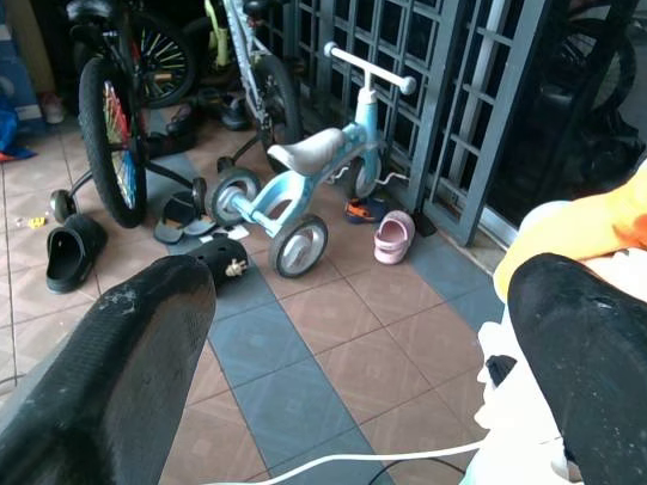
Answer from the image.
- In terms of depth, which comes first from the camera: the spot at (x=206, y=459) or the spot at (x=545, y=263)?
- the spot at (x=545, y=263)
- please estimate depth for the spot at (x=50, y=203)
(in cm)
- 143.7 cm
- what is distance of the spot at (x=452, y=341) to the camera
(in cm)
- 110.3 cm
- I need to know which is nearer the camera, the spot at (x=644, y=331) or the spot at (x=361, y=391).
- the spot at (x=644, y=331)
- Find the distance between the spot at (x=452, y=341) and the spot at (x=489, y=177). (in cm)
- 40.0 cm
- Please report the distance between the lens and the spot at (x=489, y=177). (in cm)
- 116.4 cm
